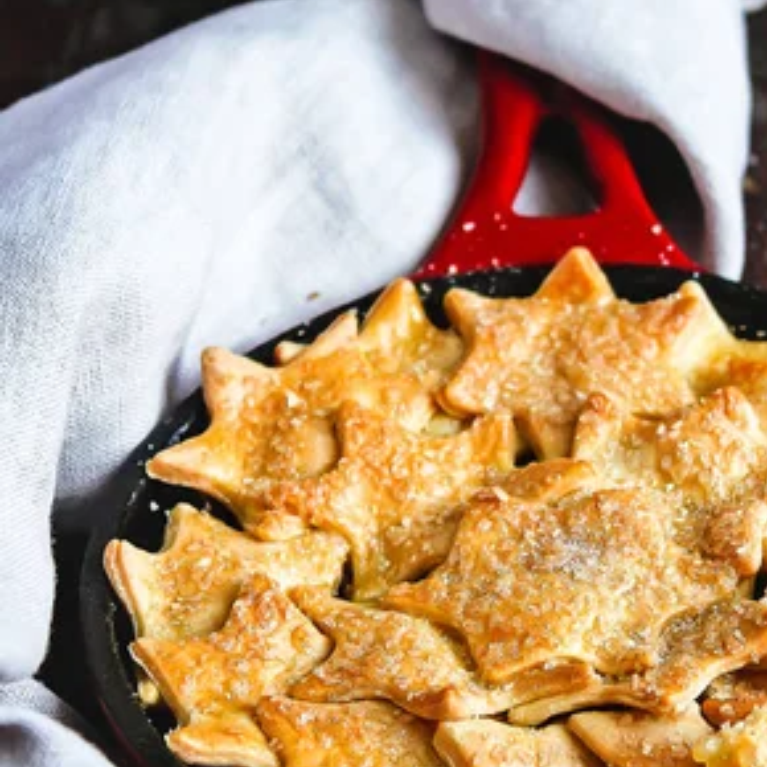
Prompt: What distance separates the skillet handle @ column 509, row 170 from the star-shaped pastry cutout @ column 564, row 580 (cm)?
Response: approx. 20.0 centimetres

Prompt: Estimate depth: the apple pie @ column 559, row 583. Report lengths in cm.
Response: approx. 84.1 centimetres

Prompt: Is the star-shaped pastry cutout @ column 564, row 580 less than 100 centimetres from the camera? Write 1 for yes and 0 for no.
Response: 1

